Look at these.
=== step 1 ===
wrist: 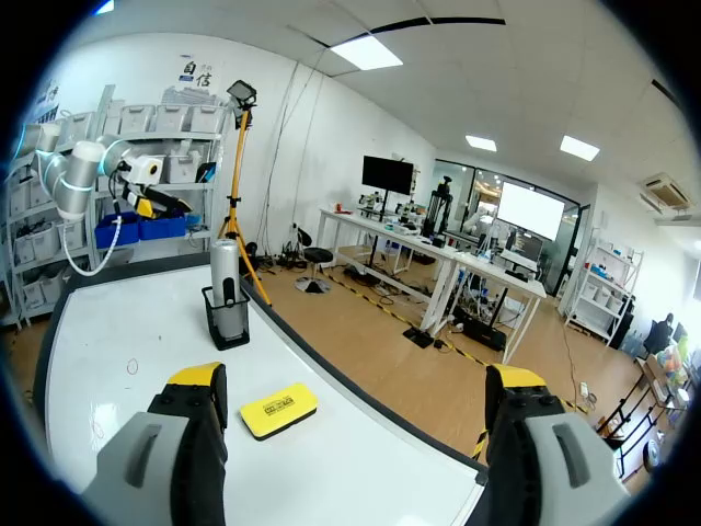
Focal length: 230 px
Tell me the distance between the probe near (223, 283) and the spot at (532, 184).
The distance of the probe near (223, 283) from the spot at (532, 184) is about 5.86 m.
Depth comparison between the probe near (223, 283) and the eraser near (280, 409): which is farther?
Of the probe near (223, 283) and the eraser near (280, 409), the one sitting further away is the probe.
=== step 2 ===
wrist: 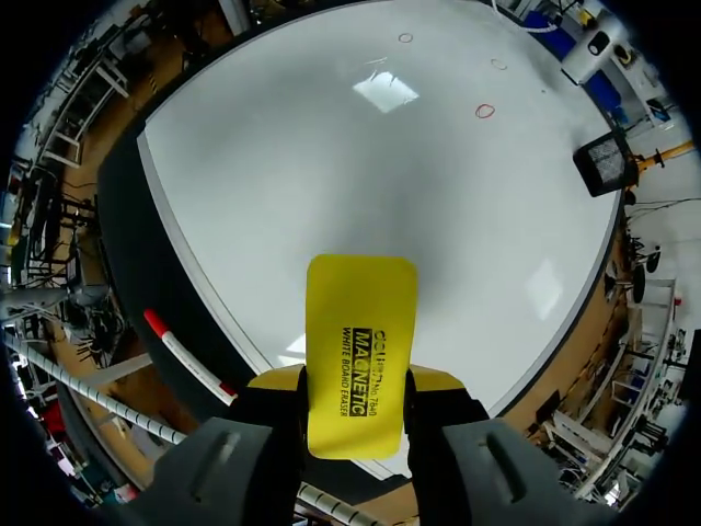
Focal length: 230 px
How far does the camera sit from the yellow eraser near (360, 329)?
From the lens, the yellow eraser near (360, 329) is about 0.10 m away.
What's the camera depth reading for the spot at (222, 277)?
The spot at (222, 277) has a depth from the camera of 0.18 m.
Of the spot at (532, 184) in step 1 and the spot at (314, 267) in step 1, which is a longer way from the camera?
Of the spot at (532, 184) in step 1 and the spot at (314, 267) in step 1, the one with the larger depth is the spot at (532, 184) in step 1.
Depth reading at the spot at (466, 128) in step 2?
The scene depth at the spot at (466, 128) in step 2 is 0.19 m.
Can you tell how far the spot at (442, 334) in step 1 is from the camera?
Relative to the camera, the spot at (442, 334) in step 1 sits at a depth of 1.94 m.
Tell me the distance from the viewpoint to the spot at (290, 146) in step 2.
The distance between the lens and the spot at (290, 146) in step 2 is 0.18 m.
